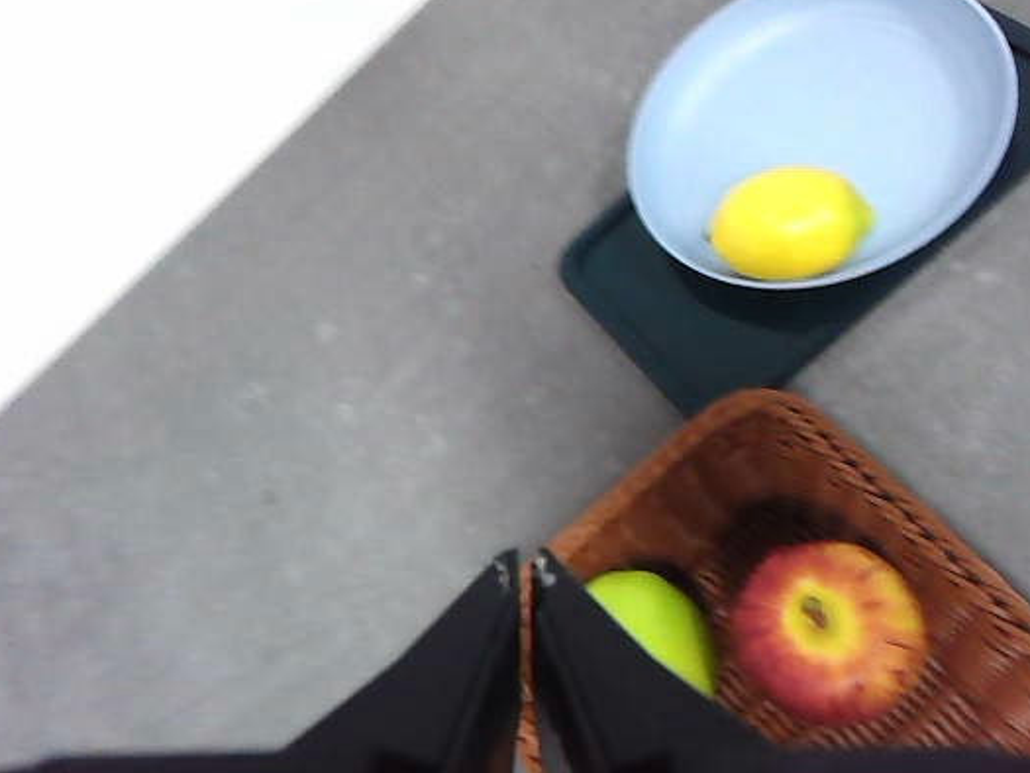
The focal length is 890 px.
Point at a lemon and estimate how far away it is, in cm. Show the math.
Location: (787, 222)
Opposite edges: (711, 223), (870, 223)
Size in pixels = 870 - 711 = 159 px
Physical size ≈ 7.9 cm
Depth = focal length * physical size / size in pixels = 890 * 7.9 / 159 = 44.2 cm
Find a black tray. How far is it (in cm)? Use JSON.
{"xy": [709, 338], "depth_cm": 50.1}
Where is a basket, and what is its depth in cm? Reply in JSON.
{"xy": [760, 475], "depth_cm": 43.2}
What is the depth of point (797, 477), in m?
0.42
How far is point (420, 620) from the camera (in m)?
0.52
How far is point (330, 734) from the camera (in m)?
0.08
